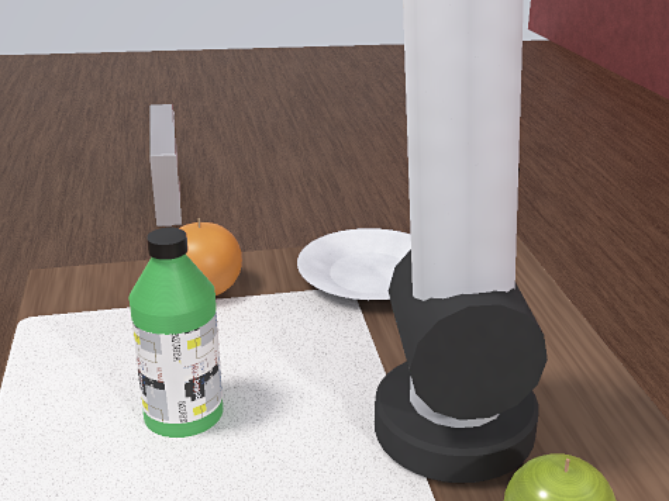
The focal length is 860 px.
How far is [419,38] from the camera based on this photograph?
552 millimetres

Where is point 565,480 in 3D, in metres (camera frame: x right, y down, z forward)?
(0.157, 0.157, 0.580)

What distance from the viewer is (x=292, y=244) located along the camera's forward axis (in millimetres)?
2942

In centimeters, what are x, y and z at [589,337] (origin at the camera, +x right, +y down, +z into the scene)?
(26.0, 8.9, 86.4)

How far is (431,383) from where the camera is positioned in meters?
0.640

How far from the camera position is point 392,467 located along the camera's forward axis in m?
0.696

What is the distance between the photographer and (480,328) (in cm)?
62.1

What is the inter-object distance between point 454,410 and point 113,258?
2.345 m

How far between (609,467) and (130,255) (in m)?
2.357

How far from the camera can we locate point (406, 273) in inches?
27.44

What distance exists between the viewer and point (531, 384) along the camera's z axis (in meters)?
0.650

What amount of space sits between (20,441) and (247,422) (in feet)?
0.600

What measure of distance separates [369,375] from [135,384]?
0.695 feet

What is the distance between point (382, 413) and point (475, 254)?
172mm

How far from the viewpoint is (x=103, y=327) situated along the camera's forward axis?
34.74 inches

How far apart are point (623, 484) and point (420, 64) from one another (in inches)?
14.78

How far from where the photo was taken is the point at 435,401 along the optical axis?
0.649 m

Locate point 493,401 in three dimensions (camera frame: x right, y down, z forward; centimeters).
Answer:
(12.2, 11.6, 65.4)
